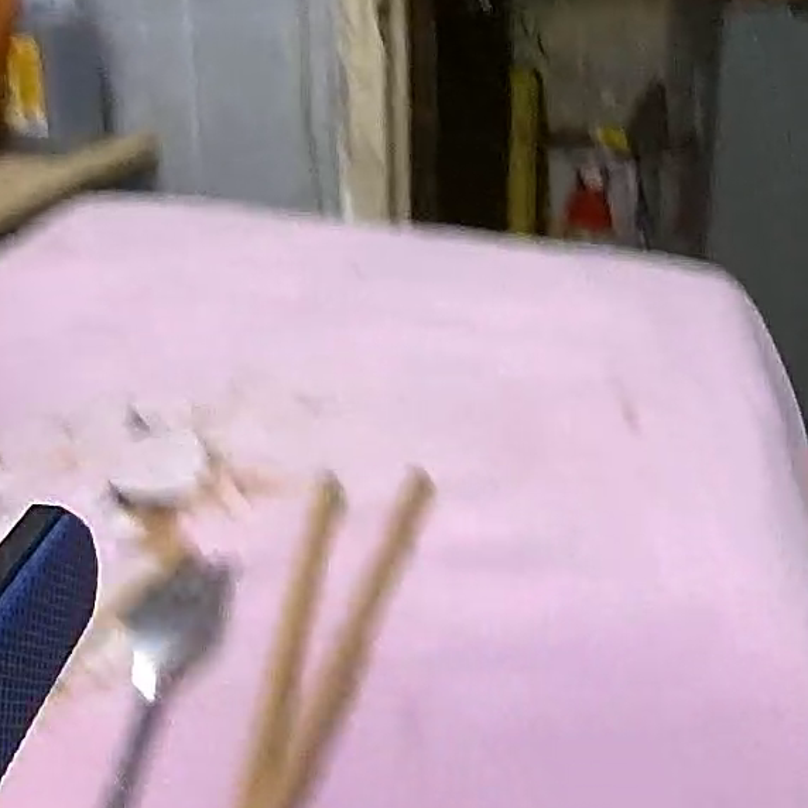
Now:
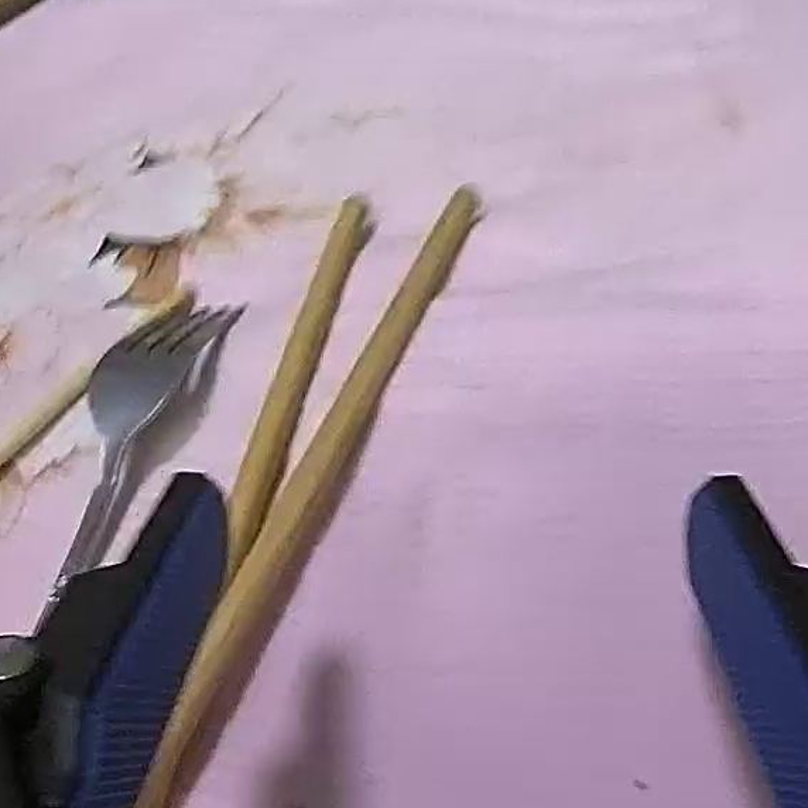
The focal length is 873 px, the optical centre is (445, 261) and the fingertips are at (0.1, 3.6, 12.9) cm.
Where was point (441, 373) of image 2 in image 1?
[414, 628]
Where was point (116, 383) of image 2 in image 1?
[140, 619]
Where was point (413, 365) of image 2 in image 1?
[391, 623]
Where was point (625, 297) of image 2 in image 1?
[555, 575]
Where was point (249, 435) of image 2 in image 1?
[261, 666]
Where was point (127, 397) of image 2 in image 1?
[152, 632]
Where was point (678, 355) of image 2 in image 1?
[600, 619]
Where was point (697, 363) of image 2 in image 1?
[615, 626]
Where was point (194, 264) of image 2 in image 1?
[195, 525]
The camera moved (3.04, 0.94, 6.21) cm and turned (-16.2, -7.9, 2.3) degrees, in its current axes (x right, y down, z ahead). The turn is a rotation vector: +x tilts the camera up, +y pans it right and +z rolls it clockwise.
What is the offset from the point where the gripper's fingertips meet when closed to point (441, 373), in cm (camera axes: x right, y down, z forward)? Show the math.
Same point in image 1: (414, 628)
Lens distortion: large, but it has little effect on this depth
Corrected for the turn = (414, 628) rotated by (16.2, 7.9, -2.3) degrees = (542, 361)
Parallax in x = 542 - 441 = 101 px
Pixels from centre = 542 - 445 = 97 px
Depth = (focal length * move right - pixels from centre * move ahead) / parallax = (873 * 3.04 - 97 * 6.21) / 101 = (2653.92 - 602.37) / 101 = 2051.55 / 101 = 20.3 cm
Right of the camera = (x - centre x) * depth / focal length = (441 - 445) * 20.3 / 873 = -0.1 cm
Down from the camera = (y - centre y) * depth / focal length = (373 - 261) * 20.3 / 873 = 2.6 cm
Offset = (right, down, depth) - fingertips = (-0.1, 2.6, 20.3) - (0.1, 3.6, 12.9) = (-0.2, -1.0, 7.4) cm
Between the fingers? no
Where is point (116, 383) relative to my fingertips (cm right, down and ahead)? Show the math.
Same point in image 1: (140, 619)
Lens distortion: large, but it has little effect on this depth
Corrected for the turn = (140, 619) rotated by (16.2, 7.9, -2.3) degrees = (295, 355)
Parallax in x = 295 - 116 = 179 px
Pixels from centre = 295 - 445 = -150 px
Depth = (focal length * move right - pixels from centre * move ahead) / parallax = (873 * 3.04 - (-150) * 6.21) / 179 = (2653.92 - (-931.5)) / 179 = 3585.42 / 179 = 20.0 cm
Right of the camera ~ -8.0 cm
Down from the camera ~ 3.0 cm
Offset = (right, down, depth) - fingertips = (-8.0, 3.0, 20.0) - (0.1, 3.6, 12.9) = (-8.1, -0.6, 7.1) cm
Between the fingers? no
